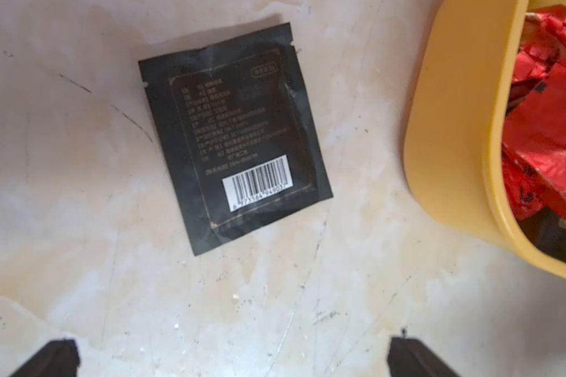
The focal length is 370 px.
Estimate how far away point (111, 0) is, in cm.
16.6
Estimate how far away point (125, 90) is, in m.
0.168
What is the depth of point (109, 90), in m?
0.165
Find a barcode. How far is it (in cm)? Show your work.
Position in the image: (260, 182)
Edges: (226, 195), (289, 171)
Apparent span = sqrt((289 - 226)^2 + (195 - 171)^2) = 67 px
Physical span ≈ 3.5 cm
Distance from the camera = focal length * physical span / apparent span = 370 * 3.5 / 67 = 19.3 cm
